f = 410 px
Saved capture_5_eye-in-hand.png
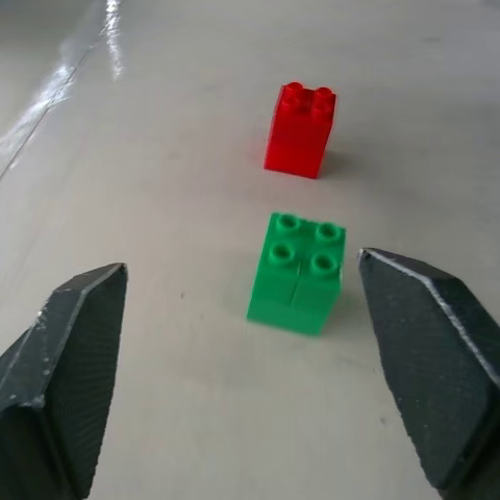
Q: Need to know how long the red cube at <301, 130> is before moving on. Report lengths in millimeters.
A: 47 millimetres
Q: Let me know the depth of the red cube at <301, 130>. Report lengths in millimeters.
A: 217 millimetres
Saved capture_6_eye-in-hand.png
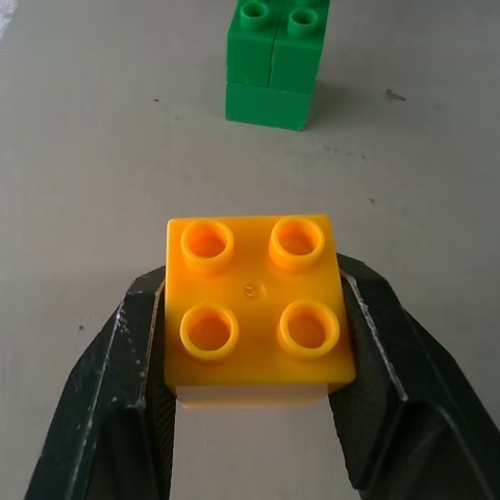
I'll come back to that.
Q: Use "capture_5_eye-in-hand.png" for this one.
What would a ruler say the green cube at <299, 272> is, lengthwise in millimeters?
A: 48 millimetres
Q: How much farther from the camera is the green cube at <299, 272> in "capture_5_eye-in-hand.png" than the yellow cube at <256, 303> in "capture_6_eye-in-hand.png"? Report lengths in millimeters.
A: 77 millimetres
